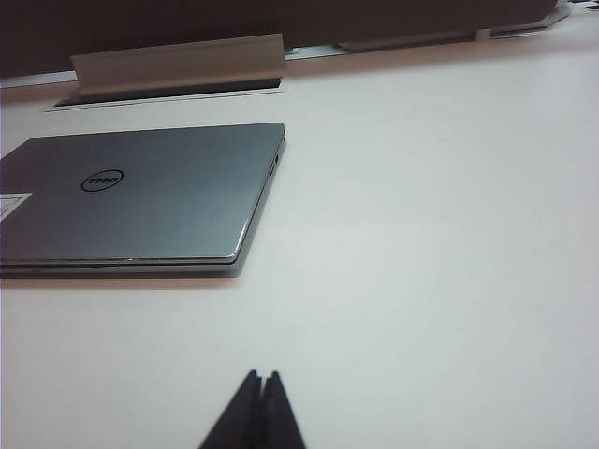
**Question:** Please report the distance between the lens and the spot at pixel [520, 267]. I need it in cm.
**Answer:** 28.5 cm

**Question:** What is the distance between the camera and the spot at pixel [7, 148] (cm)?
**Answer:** 57.0 cm

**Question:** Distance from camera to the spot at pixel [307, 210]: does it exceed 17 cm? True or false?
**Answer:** True

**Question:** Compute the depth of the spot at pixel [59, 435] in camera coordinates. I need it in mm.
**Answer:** 228 mm

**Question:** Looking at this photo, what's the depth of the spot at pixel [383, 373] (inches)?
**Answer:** 9.2 in

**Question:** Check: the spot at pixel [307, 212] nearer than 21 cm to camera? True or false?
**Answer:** False

